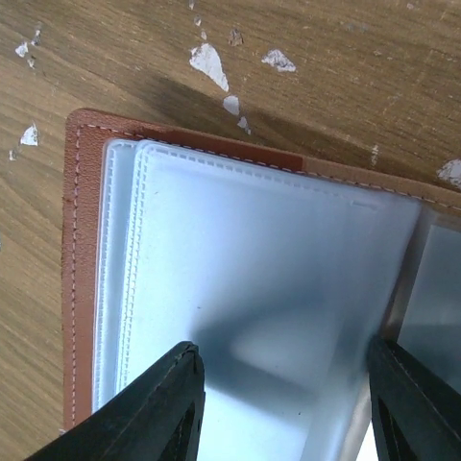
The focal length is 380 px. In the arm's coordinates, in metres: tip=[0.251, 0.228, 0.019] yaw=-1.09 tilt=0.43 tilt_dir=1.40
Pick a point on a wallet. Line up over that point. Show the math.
Wallet: at (271, 258)
Spot straight below the gripper: (289, 357)
Gap right in the picture ≈ -0.004 m
Gap up in the picture ≈ 0.027 m
Picture right, in the arm's axes = (cos(yaw), sin(yaw)) = (cos(-1.09), sin(-1.09)) = (0.462, -0.887)
Picture up, in the arm's axes = (-sin(yaw), cos(yaw)) = (0.887, 0.462)
Move = gap right × picture right + gap up × picture up = -0.004 × (0.462, -0.887) + 0.027 × (0.887, 0.462) = (0.022, 0.016) m
Target = tip + move = (0.251, 0.228) + (0.022, 0.016) = (0.273, 0.244) m
Length of the move = √(0.022² + 0.016²) = 0.027 m
Lined up already (within 0.02 m)? 0.027 ≥ 0.02, so no
